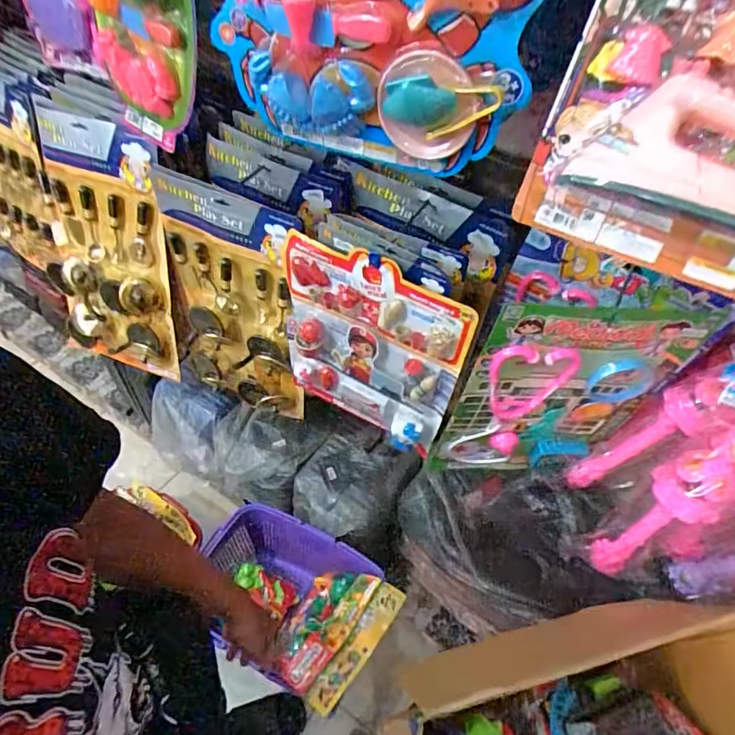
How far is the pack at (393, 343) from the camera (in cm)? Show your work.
Endpoints: (284, 247), (469, 352)
Physical size ≈ 34.7 cm
Size in pixels = √((469 - 284)² + (352 - 247)²) = 213 px
Focal length ≈ 500 px
Depth = focal length · physical size / size in pixels = 500 · 34.7 / 213 = 81.5 cm
